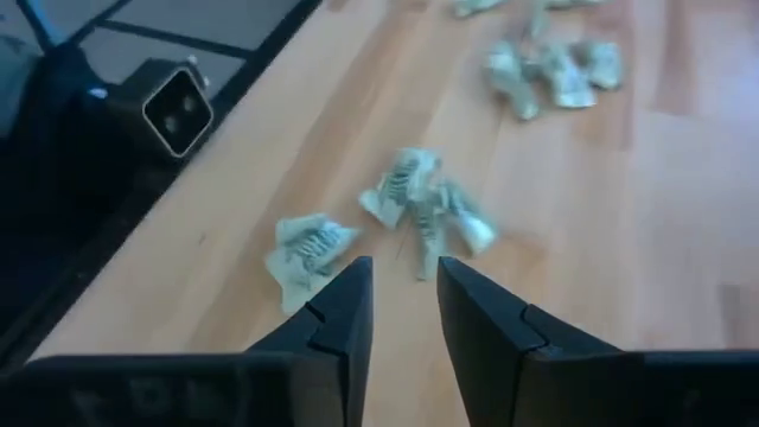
fingertips to the paper at (383,201) under 5 centimeters? Yes or no?
=> no
